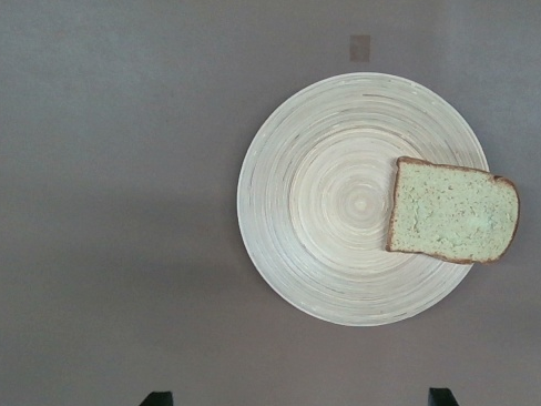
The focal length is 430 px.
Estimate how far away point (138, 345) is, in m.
0.596
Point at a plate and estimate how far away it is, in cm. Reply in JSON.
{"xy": [327, 198], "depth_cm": 53.7}
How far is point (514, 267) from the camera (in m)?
0.556
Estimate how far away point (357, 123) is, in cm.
51.2
